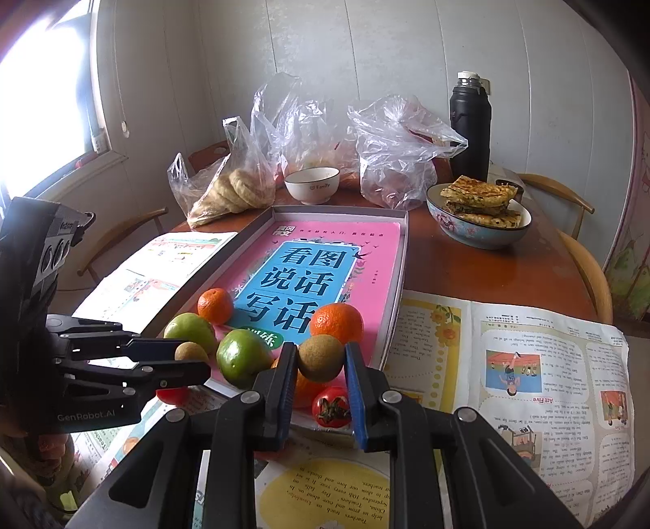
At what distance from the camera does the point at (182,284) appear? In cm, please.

Roughly 33.3 centimetres.

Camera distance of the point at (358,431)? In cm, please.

It's about 7.4 centimetres away.

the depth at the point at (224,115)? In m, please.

It's about 1.113 metres away.

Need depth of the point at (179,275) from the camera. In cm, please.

It's 35.4 centimetres away.

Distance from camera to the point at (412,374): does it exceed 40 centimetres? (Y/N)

N

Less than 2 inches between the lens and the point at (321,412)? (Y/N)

N

